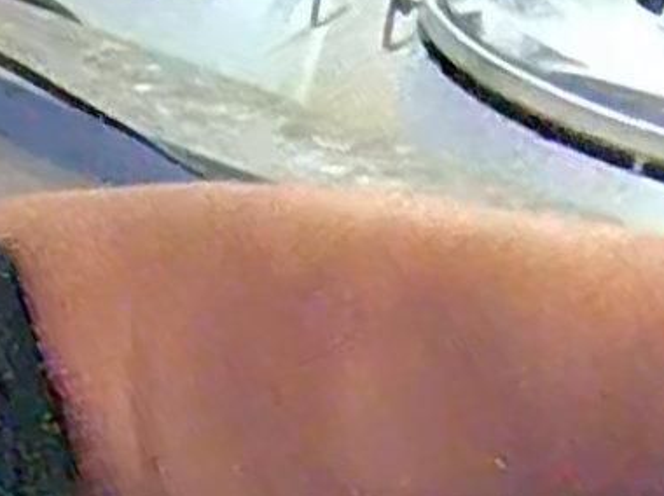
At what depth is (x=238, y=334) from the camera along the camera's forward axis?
28.7 centimetres

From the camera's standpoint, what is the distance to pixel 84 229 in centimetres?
31.5

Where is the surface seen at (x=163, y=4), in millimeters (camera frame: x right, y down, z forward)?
(-139, -201, 1126)

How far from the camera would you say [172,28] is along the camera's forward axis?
3.821ft

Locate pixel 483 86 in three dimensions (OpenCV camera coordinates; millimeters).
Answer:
(112, -120, 1007)

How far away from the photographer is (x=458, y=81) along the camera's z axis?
1.035 metres

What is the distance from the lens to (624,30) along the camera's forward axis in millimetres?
1091

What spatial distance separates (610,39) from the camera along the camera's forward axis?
109.5 centimetres

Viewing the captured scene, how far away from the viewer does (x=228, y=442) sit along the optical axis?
29.8 centimetres

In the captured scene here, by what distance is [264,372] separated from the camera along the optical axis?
28.8cm

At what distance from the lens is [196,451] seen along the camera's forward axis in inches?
11.92

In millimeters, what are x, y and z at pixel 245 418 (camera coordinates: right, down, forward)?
(-19, 37, 294)
